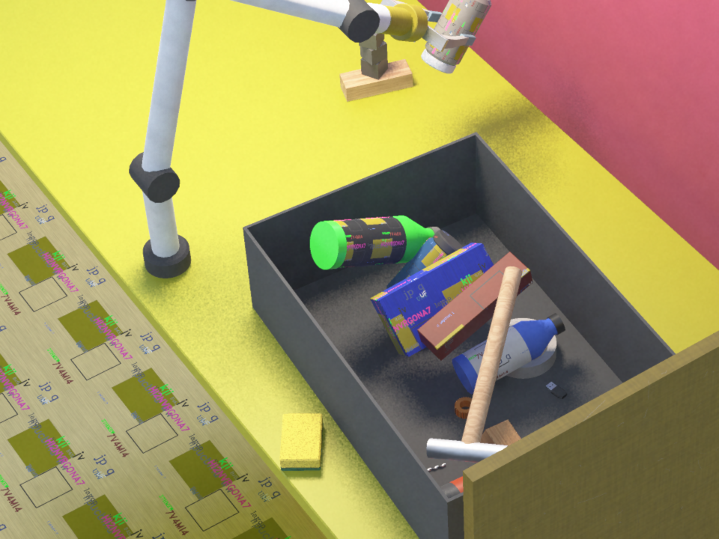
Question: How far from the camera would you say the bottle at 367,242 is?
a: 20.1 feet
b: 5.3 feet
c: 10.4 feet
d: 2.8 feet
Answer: c

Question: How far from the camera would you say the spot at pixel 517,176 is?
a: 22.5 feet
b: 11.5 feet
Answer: b

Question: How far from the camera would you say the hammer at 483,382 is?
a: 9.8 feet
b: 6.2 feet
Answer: a

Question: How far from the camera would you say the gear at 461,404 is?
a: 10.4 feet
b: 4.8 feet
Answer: a

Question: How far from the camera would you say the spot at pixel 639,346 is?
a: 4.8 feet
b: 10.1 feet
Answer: b

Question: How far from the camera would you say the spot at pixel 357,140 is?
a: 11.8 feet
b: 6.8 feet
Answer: a

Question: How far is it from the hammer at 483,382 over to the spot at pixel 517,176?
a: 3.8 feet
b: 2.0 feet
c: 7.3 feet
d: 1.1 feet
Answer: b

